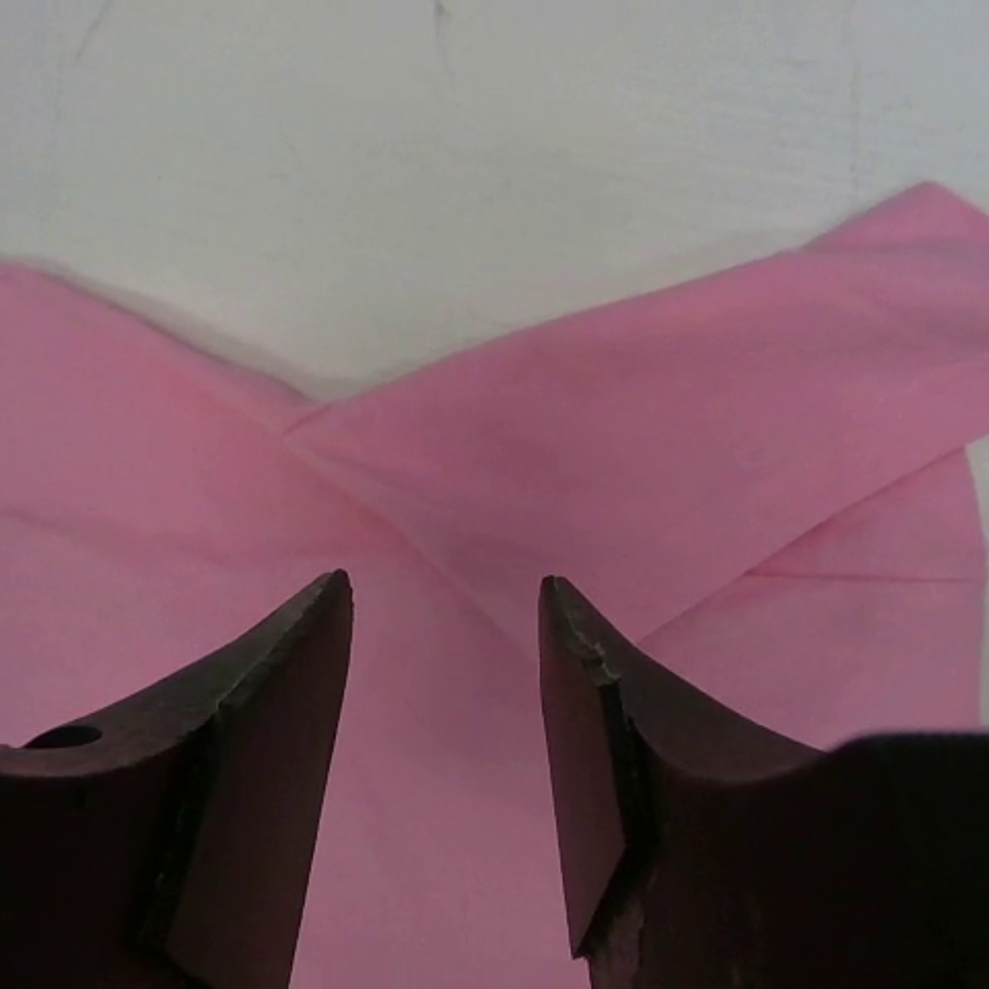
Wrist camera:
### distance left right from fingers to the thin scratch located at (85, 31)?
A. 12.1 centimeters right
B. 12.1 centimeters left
B. 12.1 centimeters left

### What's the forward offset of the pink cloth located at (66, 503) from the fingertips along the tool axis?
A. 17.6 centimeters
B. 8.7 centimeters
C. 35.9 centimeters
B. 8.7 centimeters

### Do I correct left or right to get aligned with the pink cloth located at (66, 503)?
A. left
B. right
A. left

